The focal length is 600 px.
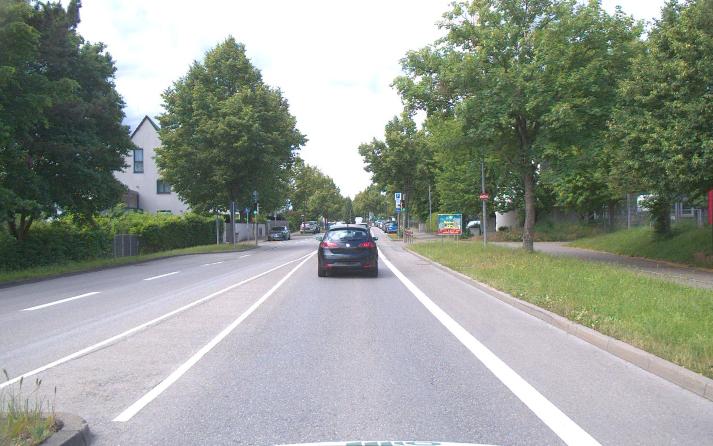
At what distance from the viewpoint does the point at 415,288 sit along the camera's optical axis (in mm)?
13903

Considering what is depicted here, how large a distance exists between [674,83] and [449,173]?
2584 cm

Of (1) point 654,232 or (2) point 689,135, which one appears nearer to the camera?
(2) point 689,135

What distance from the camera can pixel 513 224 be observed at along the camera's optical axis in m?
49.1

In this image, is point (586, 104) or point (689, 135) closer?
point (689, 135)

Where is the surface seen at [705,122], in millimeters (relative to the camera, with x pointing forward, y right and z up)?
(17348, 9922, 2670)

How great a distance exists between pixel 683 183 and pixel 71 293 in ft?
57.0

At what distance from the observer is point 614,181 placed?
28091 mm

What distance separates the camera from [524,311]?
1058 centimetres

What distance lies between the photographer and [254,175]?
37.9m

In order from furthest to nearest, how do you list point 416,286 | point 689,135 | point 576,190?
point 576,190
point 689,135
point 416,286

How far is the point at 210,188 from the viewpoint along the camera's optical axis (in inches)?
1467

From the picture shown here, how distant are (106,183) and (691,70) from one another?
24.8m

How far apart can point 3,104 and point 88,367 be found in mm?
19100

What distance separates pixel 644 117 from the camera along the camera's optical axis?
19.0 metres

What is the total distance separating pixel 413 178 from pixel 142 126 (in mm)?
25555

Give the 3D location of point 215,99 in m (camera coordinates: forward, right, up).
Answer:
(36.20, -8.90, 6.88)

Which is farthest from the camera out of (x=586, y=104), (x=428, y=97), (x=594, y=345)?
(x=428, y=97)

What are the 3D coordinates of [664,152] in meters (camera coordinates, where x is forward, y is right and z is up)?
(18.39, 9.26, 1.96)

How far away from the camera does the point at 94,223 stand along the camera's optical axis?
115 ft

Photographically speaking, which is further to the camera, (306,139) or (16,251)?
(306,139)

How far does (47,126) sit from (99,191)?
362 centimetres

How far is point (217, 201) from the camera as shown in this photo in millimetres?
41157
